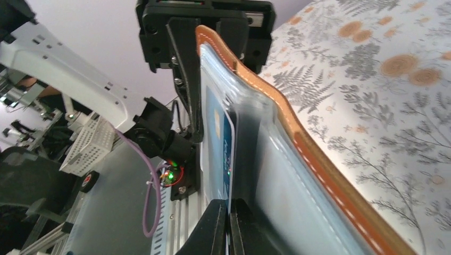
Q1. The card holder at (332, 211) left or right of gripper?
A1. right

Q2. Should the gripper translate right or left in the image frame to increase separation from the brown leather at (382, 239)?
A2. left

